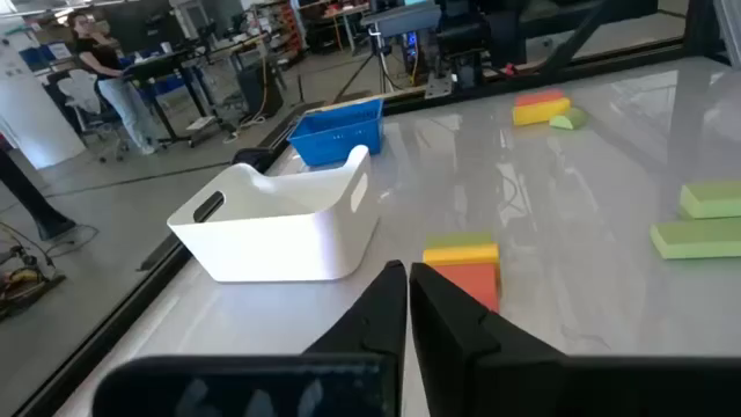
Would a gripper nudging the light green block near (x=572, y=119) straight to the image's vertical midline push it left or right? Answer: left
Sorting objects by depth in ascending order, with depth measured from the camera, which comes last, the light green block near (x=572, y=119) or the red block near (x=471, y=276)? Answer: the light green block
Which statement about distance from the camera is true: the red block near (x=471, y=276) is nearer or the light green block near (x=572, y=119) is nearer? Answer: the red block is nearer
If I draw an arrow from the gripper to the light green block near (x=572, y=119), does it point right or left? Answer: right
